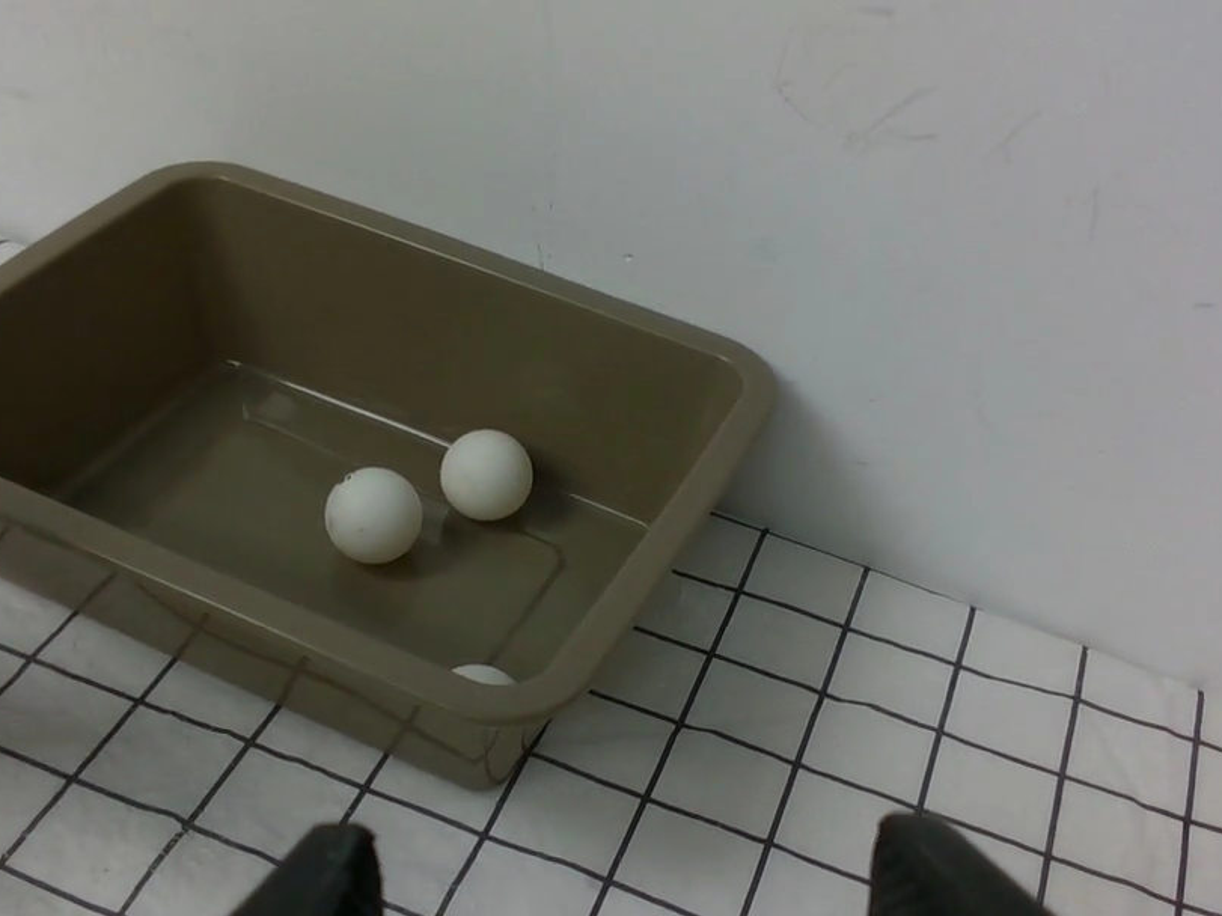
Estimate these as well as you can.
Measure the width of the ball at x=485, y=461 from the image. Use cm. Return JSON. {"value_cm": 3.9}
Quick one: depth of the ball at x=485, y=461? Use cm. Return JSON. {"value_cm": 57.3}
